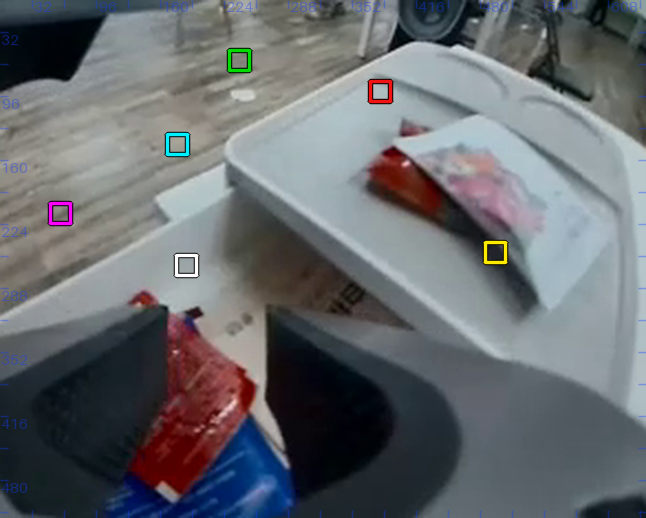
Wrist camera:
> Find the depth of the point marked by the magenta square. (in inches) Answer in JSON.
{"answer_in": 36.7}
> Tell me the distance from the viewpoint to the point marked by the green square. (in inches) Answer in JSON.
{"answer_in": 68.9}
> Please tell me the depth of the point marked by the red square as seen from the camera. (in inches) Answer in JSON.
{"answer_in": 7.7}
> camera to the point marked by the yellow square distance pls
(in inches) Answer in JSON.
{"answer_in": 5.5}
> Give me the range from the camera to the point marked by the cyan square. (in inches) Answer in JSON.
{"answer_in": 49.2}
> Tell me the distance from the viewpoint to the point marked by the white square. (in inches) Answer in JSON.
{"answer_in": 5.7}
